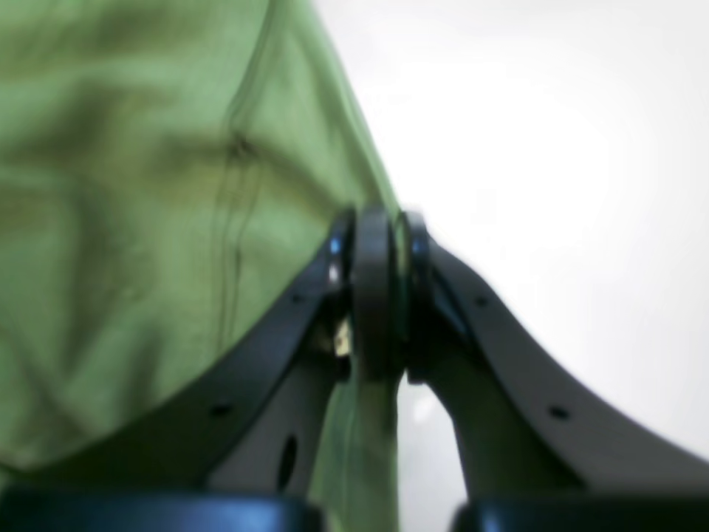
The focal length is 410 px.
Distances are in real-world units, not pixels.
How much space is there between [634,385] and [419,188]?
121mm

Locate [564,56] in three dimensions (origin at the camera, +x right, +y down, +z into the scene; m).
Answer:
(0.082, -0.082, 0.152)

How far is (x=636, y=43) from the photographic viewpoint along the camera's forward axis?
5.81 inches

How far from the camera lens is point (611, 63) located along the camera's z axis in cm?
14.9

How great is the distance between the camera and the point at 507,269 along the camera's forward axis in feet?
0.52

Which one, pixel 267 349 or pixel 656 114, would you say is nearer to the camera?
pixel 267 349

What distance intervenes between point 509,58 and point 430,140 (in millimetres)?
45

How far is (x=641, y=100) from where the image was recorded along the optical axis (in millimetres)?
149

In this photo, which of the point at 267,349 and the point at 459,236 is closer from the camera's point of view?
the point at 267,349

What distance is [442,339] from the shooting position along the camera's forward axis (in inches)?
3.28

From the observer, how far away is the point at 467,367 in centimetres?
7.2

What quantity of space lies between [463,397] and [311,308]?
0.03m

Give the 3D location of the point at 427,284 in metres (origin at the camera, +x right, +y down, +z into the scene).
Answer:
(0.016, 0.004, 0.088)

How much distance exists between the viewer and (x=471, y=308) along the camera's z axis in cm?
7.7

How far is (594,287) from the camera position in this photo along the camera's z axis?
0.16 m

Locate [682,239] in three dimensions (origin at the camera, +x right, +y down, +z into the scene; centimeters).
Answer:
(13.2, -1.0, 15.1)

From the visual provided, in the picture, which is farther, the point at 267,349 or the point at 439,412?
the point at 439,412

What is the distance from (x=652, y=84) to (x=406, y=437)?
173mm

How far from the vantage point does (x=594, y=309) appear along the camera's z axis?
157 mm

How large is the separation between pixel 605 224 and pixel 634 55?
0.07 meters

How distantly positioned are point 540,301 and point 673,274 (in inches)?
2.17
